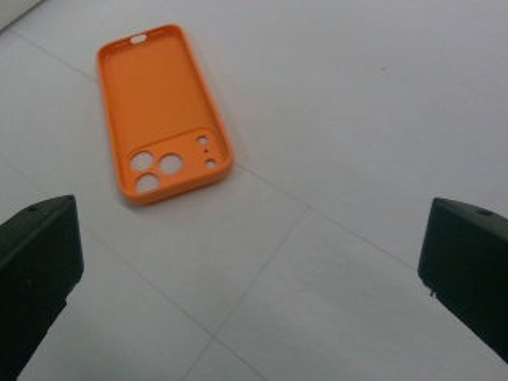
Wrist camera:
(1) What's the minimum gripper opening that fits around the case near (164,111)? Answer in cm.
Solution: roughly 7.8 cm
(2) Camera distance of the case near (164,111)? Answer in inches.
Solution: roughly 10.0 in
